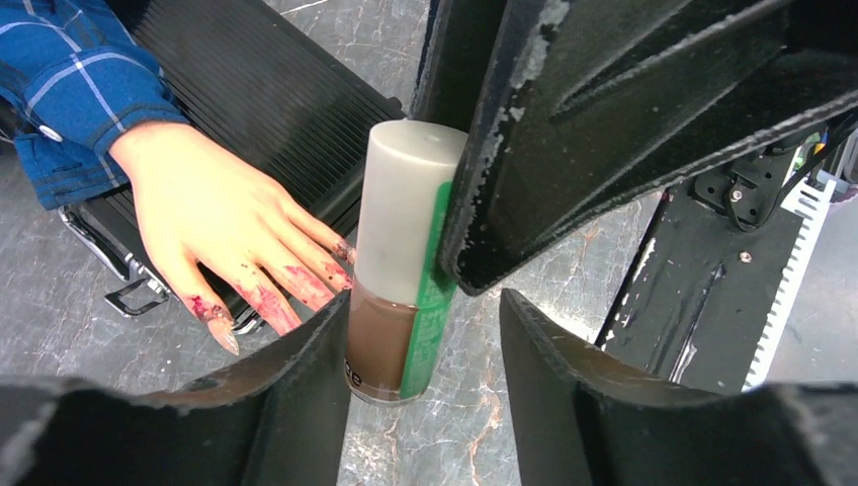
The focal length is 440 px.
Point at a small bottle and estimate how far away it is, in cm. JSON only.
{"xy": [403, 289], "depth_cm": 8.7}
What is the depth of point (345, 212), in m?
0.32
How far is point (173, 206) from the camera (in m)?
0.25
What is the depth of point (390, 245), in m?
0.08
